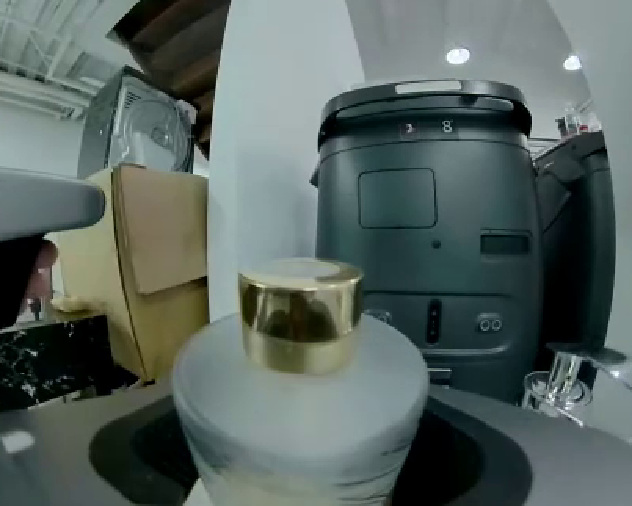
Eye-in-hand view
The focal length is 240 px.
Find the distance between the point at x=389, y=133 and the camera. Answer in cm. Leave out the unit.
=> 47.3
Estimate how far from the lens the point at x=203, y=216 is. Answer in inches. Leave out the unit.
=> 21.5
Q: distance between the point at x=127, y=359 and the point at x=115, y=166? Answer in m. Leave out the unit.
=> 0.414
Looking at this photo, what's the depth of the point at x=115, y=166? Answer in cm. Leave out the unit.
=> 35.8
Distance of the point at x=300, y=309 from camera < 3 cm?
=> no
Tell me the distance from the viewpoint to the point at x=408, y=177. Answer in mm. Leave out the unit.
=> 458
